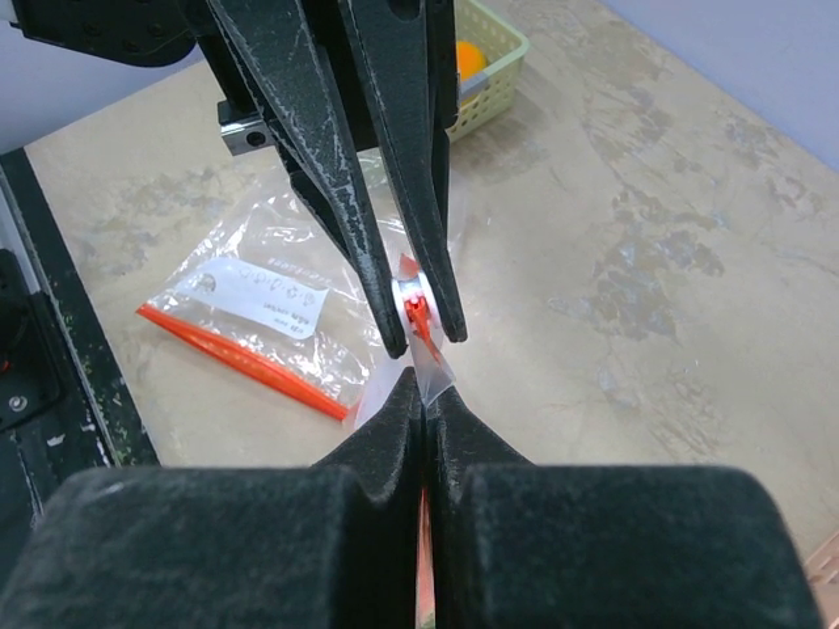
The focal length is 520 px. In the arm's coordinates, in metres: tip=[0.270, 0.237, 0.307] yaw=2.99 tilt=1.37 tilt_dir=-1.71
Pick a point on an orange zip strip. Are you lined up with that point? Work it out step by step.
Orange zip strip: pixel (237, 357)
Going straight down, the gripper lands at: (424, 376)
Gap right in the image ~ -0.186 m
Gap up in the image ~ 0.125 m
Image right, in the arm's axes = (cos(yaw), sin(yaw)) = (cos(2.99), sin(2.99)) = (-0.989, 0.151)
Image up, in the arm's axes = (-sin(yaw), cos(yaw)) = (-0.151, -0.989)
Move = gap right * image right + gap up * image up = -0.186 * (-0.989, 0.151) + 0.125 * (-0.151, -0.989) = (0.165, -0.152) m
Target = tip + move = (0.270, 0.237) + (0.165, -0.152) = (0.435, 0.085) m
Length of the move = sqrt(0.165**2 + (-0.152)**2) = 0.224 m
Lined up (within 0.02 m)? 0.224 >= 0.02, so no
